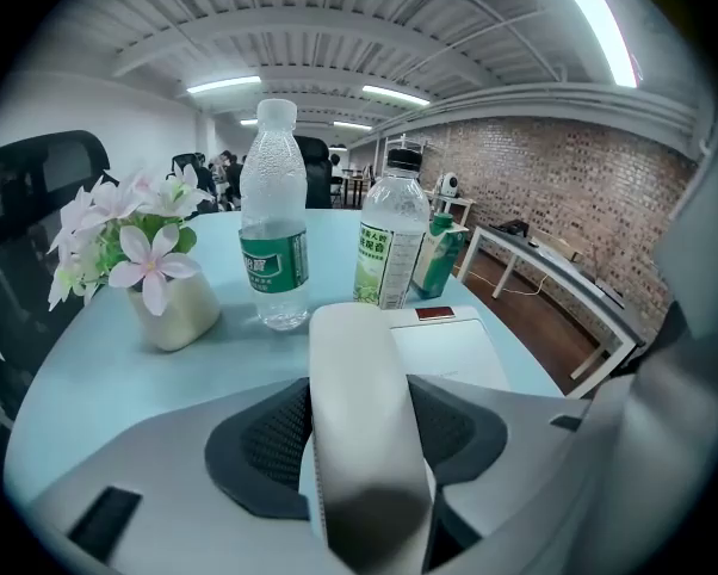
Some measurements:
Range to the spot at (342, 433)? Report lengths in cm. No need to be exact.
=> About 7 cm.
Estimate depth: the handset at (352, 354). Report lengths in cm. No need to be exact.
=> About 10 cm.
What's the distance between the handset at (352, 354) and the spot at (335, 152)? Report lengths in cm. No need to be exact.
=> About 619 cm.
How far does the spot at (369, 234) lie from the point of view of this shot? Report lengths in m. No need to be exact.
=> About 0.16 m.
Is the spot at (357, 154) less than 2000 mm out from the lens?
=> Nope.
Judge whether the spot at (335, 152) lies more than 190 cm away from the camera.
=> Yep.
